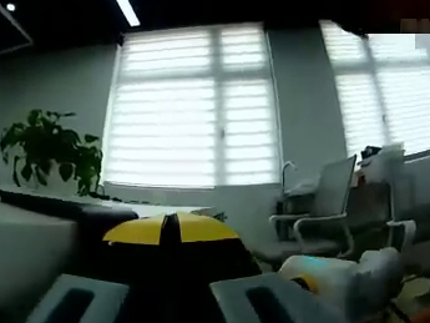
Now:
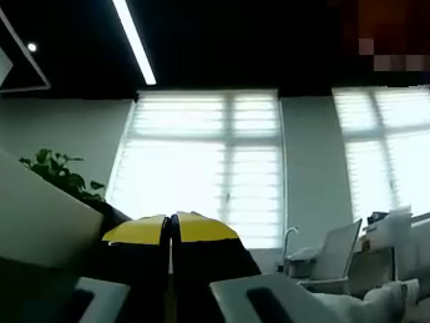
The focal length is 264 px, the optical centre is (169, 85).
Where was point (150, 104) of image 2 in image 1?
[136, 45]
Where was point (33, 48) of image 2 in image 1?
[11, 7]
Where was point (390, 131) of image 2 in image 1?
[381, 65]
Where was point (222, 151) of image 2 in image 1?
[212, 87]
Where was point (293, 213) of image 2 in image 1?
[288, 148]
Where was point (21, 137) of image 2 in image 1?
[13, 97]
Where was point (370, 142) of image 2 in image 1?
[361, 75]
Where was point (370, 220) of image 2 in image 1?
[364, 154]
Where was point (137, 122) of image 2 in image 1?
[125, 65]
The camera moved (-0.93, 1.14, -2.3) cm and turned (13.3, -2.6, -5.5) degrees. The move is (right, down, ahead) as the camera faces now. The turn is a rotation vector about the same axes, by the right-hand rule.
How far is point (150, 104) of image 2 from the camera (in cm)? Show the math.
In image 1: (136, 45)
Lens distortion: small
Corrected for the turn = (136, 45) rotated by (-13.3, 2.6, 5.5) degrees = (149, 104)
Parallax in x = 149 − 150 = -1 px, too small to triangulate
Depth ≈ 330.6 cm
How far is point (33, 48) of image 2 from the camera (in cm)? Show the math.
In image 1: (11, 7)
Lens distortion: too large to triangulate
Depth ≈ 313.1 cm
